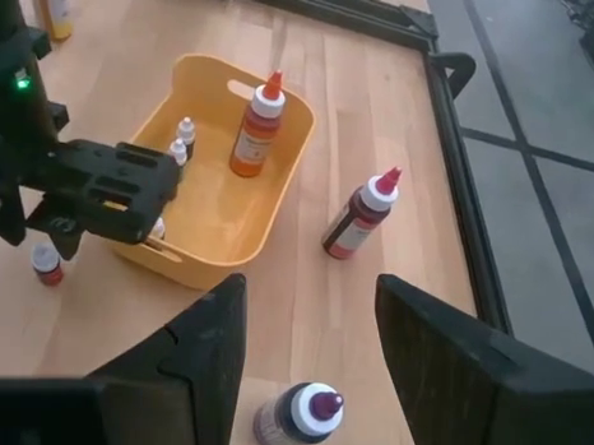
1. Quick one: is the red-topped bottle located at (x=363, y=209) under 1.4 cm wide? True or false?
false
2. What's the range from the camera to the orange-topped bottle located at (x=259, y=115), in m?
0.365 m
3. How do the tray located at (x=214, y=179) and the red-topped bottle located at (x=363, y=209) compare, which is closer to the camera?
the red-topped bottle
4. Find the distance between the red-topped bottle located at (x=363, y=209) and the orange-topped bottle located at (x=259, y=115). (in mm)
122 mm
